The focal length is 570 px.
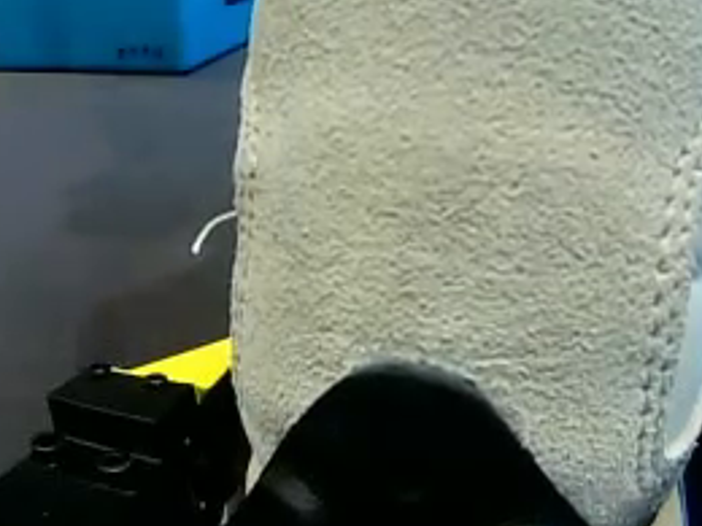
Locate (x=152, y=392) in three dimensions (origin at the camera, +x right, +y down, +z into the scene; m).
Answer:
(-0.030, 0.020, 0.082)

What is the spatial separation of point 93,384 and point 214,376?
2.1cm

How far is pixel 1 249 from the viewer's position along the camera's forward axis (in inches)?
8.20

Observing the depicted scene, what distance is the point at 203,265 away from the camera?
0.201 metres

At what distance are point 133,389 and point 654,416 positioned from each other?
0.070 metres

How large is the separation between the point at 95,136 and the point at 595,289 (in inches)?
12.89

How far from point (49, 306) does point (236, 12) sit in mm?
399

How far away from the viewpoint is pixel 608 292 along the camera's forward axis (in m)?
0.054

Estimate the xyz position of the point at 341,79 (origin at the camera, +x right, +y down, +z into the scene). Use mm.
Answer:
(-1, -20, 60)

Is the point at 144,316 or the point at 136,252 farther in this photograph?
the point at 136,252

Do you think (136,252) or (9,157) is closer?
(136,252)

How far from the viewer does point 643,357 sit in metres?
0.054

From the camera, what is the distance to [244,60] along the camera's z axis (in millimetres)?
466

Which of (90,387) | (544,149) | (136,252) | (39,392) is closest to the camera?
(544,149)

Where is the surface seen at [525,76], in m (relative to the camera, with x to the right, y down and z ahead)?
(0.017, -0.019, 0.053)

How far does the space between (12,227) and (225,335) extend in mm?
128

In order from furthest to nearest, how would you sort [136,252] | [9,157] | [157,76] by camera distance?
[157,76], [9,157], [136,252]

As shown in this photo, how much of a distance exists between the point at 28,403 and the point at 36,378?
10 mm

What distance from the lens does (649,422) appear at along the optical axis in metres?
0.055

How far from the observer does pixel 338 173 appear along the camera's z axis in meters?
0.061

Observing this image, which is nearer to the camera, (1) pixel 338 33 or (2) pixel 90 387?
(1) pixel 338 33

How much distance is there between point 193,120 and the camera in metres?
0.339

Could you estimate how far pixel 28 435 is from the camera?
13.1cm
